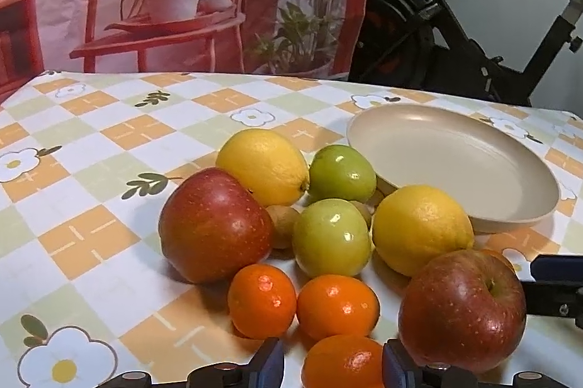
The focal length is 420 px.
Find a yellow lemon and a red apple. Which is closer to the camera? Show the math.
Yellow lemon: at (421, 224), depth ~ 22.2 cm
Red apple: at (216, 231), depth ~ 19.7 cm
Comparison: 19.7 < 22.2
Closer to the camera: red apple
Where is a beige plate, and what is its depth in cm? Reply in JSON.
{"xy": [504, 186], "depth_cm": 36.5}
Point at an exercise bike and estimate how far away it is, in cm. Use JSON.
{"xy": [396, 53], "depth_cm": 134.7}
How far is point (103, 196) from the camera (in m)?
0.276
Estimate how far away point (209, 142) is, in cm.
35.1
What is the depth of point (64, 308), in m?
0.200
